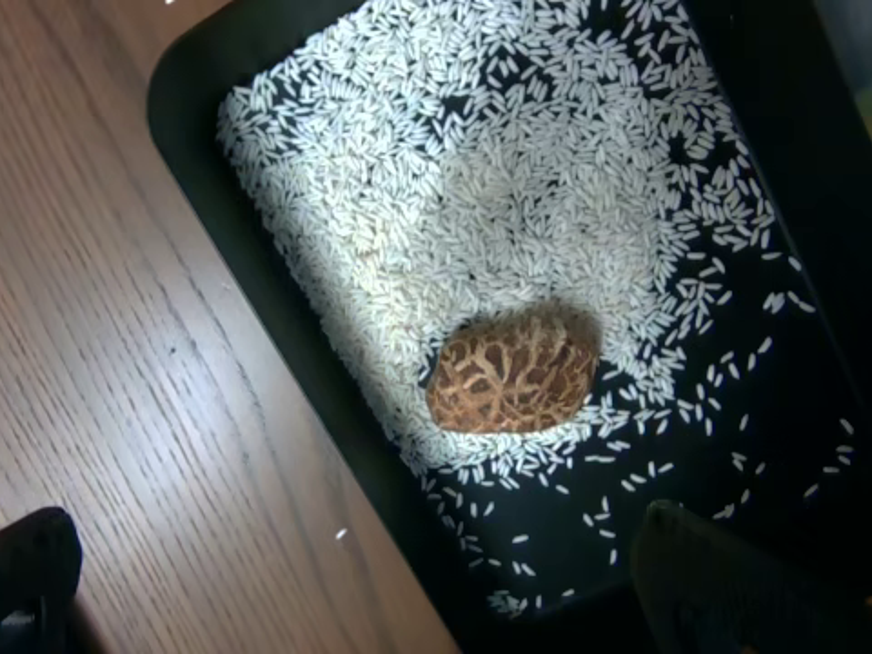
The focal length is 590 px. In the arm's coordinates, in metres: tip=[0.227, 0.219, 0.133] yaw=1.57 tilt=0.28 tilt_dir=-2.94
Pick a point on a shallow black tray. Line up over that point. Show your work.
Shallow black tray: at (858, 538)
Going straight down, the gripper lands at: (374, 351)
Offset right in the image: about 0.187 m
Offset up in the image: about -0.065 m
Image right, in the arm's axes = (cos(yaw), sin(yaw)) = (cos(1.57), sin(1.57)) = (0.001, 1.000)
Image up, in the arm's axes = (-sin(yaw), cos(yaw)) = (-1.000, 0.001)
Move = offset right * image right + offset up * image up = 0.187 * (0.001, 1.000) + (-0.065) * (-1.000, 0.001) = (0.065, 0.187) m
New position = tip + move = (0.227, 0.219) + (0.065, 0.187) = (0.292, 0.406) m
Distance to move = sqrt(0.065^2 + 0.187^2) = 0.198 m
Lined up before the move (within 0.02 m)? 0.198 >= 0.02, so no
